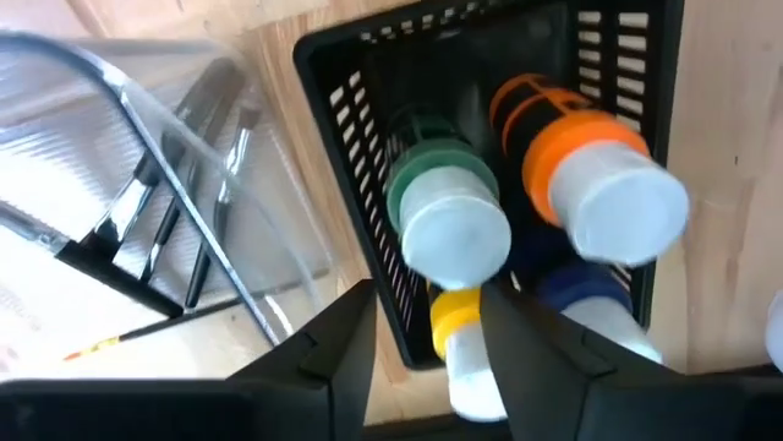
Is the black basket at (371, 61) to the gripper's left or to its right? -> Looks like left.
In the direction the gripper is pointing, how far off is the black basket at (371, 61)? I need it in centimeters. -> 8.1 centimeters or so.
